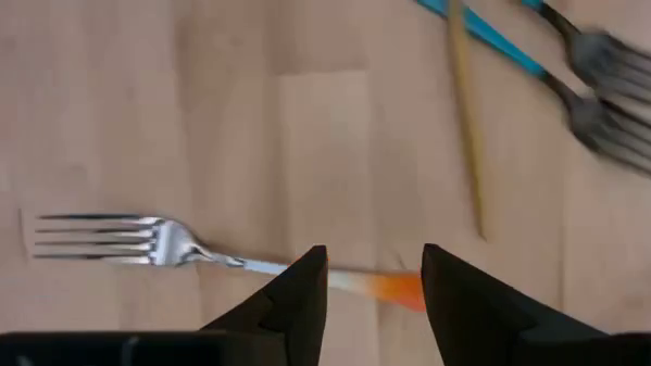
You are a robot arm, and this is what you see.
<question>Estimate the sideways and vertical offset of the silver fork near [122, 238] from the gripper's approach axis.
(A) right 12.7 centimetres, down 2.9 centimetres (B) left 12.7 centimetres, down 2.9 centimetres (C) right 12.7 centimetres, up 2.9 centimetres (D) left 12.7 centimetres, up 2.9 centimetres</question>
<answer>(B) left 12.7 centimetres, down 2.9 centimetres</answer>
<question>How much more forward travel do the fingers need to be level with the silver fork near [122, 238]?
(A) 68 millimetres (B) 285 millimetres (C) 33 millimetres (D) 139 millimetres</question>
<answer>(A) 68 millimetres</answer>
